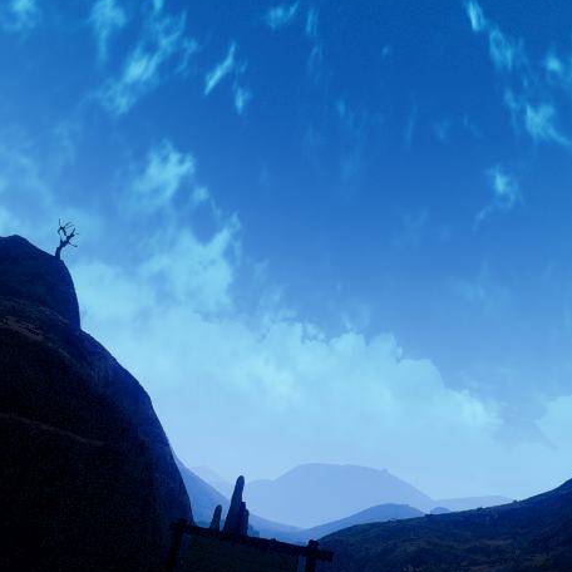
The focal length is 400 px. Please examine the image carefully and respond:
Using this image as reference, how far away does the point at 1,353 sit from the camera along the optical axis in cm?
1326

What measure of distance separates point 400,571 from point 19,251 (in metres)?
39.2

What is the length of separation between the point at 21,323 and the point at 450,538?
38.0 meters

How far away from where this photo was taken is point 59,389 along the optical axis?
14.0 meters

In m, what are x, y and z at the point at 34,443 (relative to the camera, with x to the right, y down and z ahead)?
(-6.25, 3.94, 10.24)

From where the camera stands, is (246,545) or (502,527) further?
(502,527)

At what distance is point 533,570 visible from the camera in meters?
19.6

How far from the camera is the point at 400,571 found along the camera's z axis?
90.4 feet

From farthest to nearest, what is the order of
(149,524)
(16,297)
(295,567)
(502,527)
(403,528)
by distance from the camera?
(403,528) → (502,527) → (16,297) → (149,524) → (295,567)

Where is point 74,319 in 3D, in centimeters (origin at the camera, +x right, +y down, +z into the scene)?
(-1810, 291, 3521)

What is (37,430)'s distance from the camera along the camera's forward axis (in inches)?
418

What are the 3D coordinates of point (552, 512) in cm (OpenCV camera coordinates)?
(2234, 1898, 3274)

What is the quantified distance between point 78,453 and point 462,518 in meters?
41.0

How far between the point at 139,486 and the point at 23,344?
6329mm

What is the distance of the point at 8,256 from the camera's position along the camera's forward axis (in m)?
34.3

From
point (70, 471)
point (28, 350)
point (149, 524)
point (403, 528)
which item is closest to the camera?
point (70, 471)

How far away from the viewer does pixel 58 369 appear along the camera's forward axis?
577 inches

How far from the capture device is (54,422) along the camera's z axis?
42.0 feet

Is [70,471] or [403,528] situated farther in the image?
[403,528]

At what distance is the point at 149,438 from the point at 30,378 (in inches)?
831

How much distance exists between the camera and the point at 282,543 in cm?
708

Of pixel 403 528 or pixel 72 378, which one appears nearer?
pixel 72 378

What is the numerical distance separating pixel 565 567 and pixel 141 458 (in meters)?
21.6
